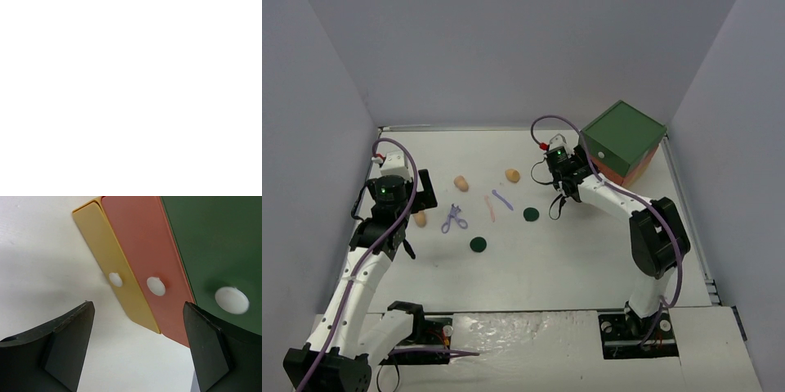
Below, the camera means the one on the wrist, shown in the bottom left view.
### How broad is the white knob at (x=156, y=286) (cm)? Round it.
about 2cm

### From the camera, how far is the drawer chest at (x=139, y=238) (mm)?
about 159mm

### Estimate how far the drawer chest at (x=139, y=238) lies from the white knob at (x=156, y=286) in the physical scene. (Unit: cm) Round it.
about 5cm

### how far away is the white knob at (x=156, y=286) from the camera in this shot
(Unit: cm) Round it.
about 18cm

